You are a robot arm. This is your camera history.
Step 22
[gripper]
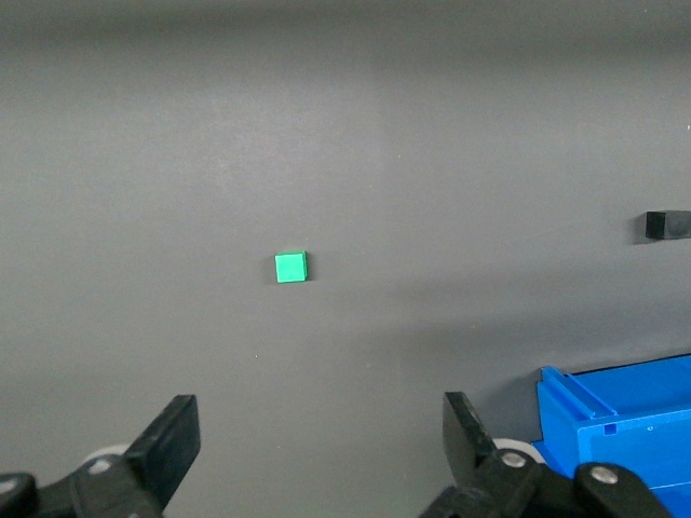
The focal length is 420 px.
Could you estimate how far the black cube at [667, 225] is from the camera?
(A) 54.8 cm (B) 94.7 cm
(A)

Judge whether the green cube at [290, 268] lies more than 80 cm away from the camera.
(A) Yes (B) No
(B)

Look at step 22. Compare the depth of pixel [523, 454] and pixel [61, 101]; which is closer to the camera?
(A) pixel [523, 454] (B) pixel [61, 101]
(A)

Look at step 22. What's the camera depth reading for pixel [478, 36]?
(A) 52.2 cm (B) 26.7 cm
(A)

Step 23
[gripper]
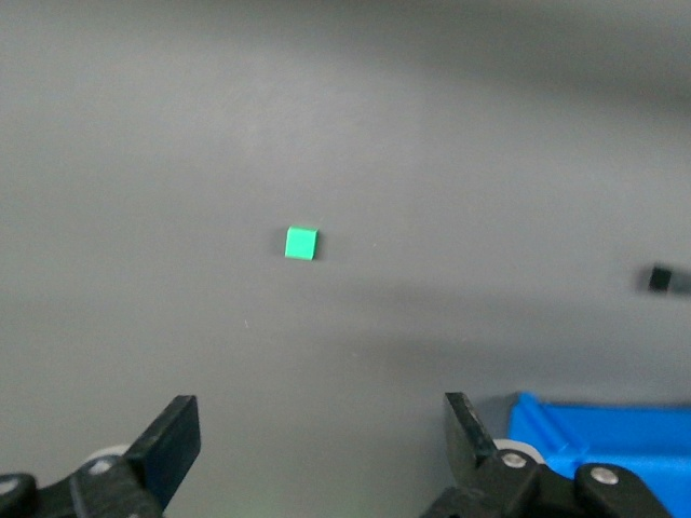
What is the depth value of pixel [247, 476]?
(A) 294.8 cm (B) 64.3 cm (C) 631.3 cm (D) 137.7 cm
(B)

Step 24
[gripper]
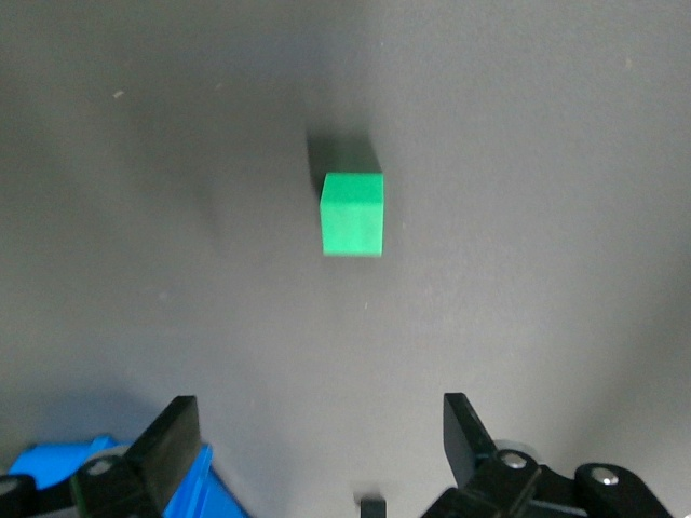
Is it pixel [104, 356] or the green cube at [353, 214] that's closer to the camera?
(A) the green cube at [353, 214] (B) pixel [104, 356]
(A)

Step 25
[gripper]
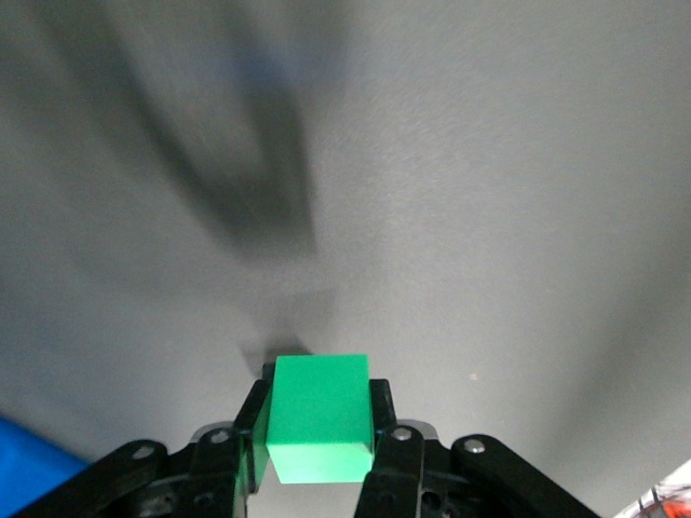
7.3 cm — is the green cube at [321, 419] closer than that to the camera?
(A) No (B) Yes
(A)

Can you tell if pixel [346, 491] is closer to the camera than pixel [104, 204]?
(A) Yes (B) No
(B)

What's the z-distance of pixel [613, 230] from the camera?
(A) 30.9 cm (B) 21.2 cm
(B)

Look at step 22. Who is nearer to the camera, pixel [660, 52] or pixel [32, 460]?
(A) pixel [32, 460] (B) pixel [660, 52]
(B)

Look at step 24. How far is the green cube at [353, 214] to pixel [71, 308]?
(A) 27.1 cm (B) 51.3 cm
(A)

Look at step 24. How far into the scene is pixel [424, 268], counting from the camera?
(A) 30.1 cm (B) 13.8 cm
(A)

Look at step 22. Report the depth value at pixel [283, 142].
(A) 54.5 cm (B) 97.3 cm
(A)

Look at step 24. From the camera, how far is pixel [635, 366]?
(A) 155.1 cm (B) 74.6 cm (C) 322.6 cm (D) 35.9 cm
(D)

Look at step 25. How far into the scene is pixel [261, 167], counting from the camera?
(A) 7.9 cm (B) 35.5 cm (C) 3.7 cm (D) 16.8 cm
(D)

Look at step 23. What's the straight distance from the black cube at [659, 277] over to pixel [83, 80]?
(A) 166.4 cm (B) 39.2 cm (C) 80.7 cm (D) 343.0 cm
(C)

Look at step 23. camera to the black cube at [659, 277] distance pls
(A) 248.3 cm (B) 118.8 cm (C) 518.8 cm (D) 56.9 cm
(D)

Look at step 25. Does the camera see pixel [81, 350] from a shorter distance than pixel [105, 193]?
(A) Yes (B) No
(B)

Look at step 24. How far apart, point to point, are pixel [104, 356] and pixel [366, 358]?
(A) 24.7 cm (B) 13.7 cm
(A)

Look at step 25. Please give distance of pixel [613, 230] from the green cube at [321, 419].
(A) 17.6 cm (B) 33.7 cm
(A)

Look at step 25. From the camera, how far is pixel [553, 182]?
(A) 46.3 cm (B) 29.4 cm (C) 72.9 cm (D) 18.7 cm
(D)

